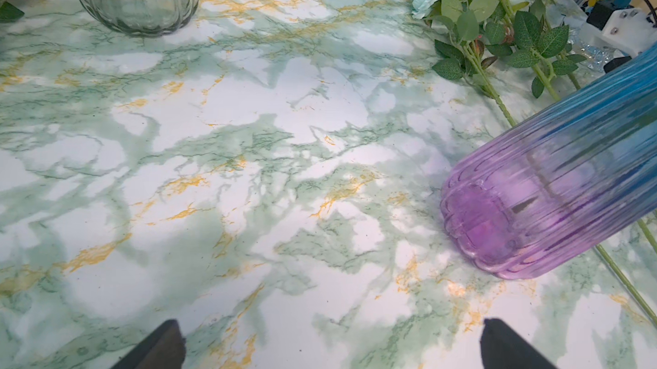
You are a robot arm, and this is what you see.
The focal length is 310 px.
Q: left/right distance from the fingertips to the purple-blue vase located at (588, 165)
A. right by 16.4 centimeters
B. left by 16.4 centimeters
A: A.
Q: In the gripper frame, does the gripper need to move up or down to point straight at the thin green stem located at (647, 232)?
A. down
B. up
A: A.
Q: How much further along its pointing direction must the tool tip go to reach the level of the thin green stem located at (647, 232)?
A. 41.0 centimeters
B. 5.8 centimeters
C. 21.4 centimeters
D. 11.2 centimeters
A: C.
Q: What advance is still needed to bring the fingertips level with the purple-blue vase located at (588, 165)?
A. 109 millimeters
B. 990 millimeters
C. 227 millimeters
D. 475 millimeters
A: A.
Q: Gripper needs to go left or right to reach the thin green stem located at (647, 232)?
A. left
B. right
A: B.
